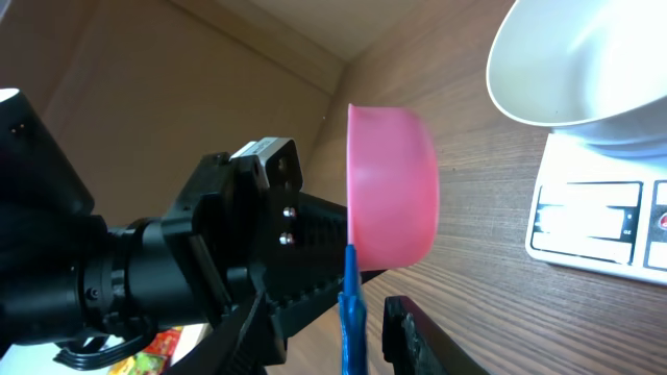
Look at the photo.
Q: How wide does the hand have to open to take the pink scoop?
A: 3.4 centimetres
Q: How far is the pink scoop from me, looking through this camera?
A: 12.3 centimetres
Q: Please tell me how long the pink scoop is.
A: 6.5 centimetres
